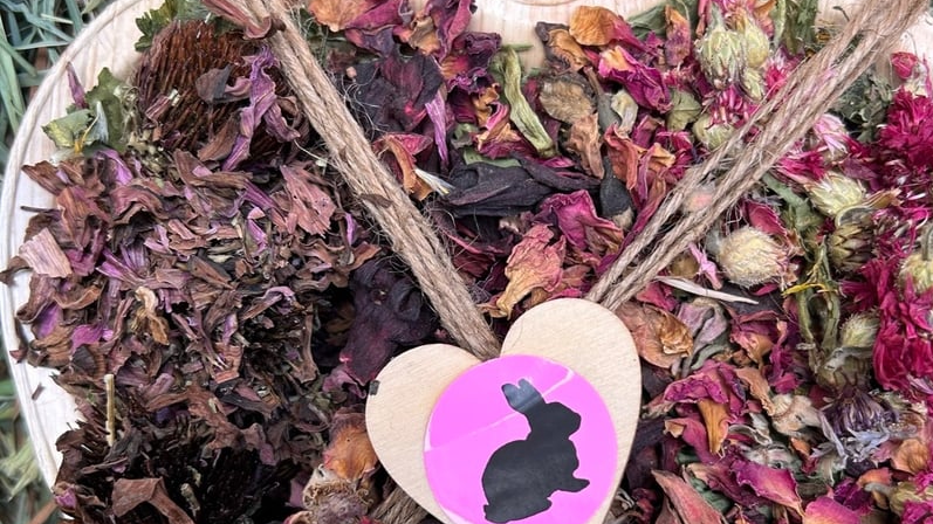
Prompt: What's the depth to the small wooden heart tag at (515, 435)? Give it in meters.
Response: 0.170 meters

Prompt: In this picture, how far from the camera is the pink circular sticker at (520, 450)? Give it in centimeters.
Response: 17.0 centimeters

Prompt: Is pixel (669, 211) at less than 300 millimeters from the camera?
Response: yes

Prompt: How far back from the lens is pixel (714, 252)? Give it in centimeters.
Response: 17.7 centimeters

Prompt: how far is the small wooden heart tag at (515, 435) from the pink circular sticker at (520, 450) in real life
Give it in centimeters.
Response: 0.2 centimeters

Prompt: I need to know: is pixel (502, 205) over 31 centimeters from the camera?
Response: no

